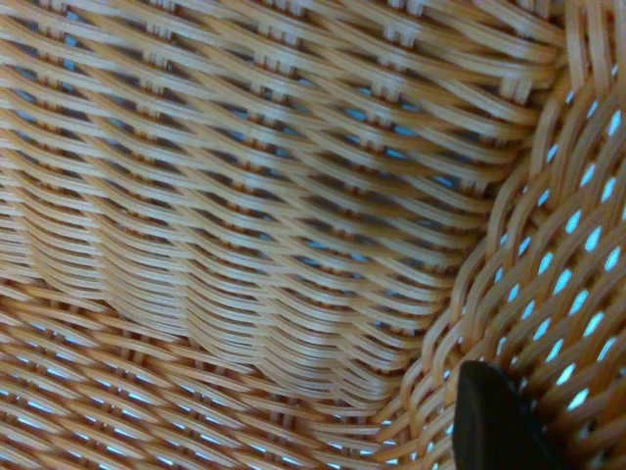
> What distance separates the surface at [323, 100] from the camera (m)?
0.143 m
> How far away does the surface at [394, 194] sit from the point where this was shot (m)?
0.151 m
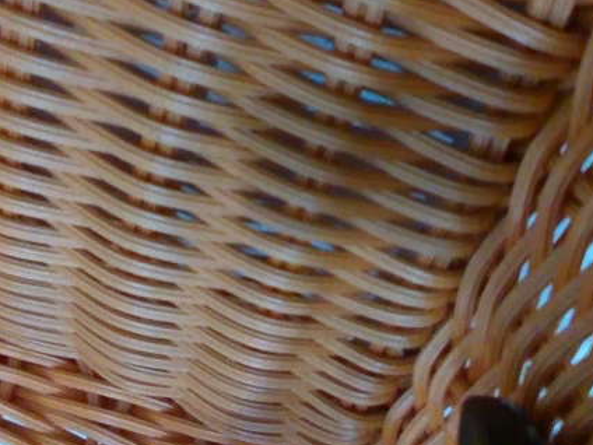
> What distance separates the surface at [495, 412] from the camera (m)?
0.118 m
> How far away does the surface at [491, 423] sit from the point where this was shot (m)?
0.116 m
